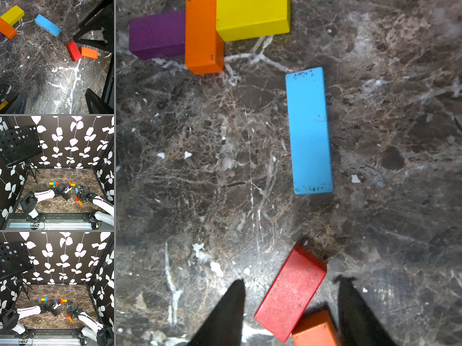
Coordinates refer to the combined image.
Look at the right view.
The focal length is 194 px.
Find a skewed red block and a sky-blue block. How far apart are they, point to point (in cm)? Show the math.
Skewed red block: pixel (290, 292), depth ≈ 14.4 cm
Sky-blue block: pixel (309, 131), depth ≈ 14.4 cm
Gap in the image plane ≈ 11.2 cm
Depth gap = 14.4 − 14.4 = 0.0 cm
Straight-line distance = √(gap in the image plane² + depth gap²) = √(11.2² + 0.0²) = 11.2 cm
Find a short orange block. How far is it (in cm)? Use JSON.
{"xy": [315, 329], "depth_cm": 14.0}
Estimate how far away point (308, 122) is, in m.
0.144
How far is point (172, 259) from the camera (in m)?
0.180
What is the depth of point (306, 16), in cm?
16.1
